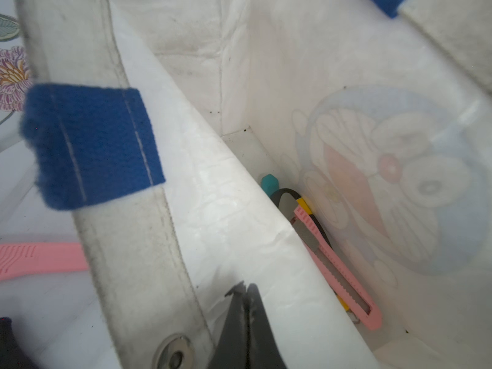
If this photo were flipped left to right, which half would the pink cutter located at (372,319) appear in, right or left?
left
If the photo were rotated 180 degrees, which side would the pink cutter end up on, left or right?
left
